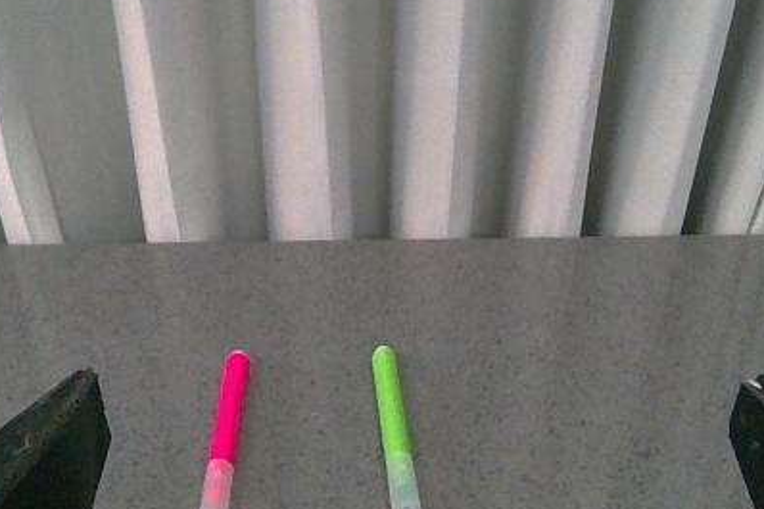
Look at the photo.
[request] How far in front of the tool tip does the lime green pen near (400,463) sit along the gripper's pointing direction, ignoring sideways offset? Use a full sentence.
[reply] Only counting the approach direction, the lime green pen near (400,463) is forward of the fingertip plane by 23.2cm.
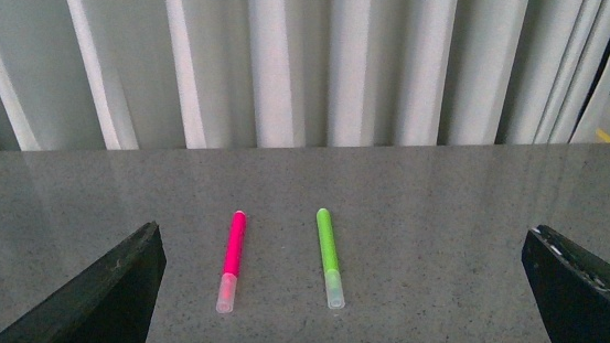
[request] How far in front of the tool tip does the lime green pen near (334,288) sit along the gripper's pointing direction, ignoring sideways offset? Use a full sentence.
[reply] Only counting the approach direction, the lime green pen near (334,288) is forward of the fingertip plane by 21.7cm.
